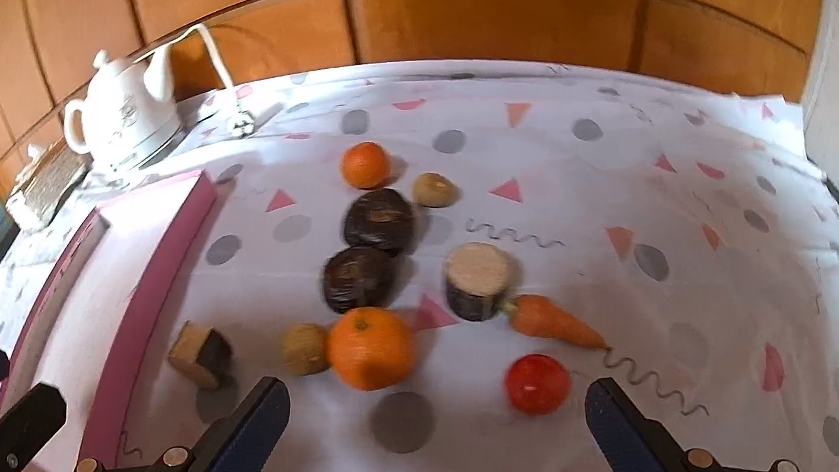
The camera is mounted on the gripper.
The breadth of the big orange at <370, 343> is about 4.0 cm.
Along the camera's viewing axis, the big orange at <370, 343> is 15.7 cm out.
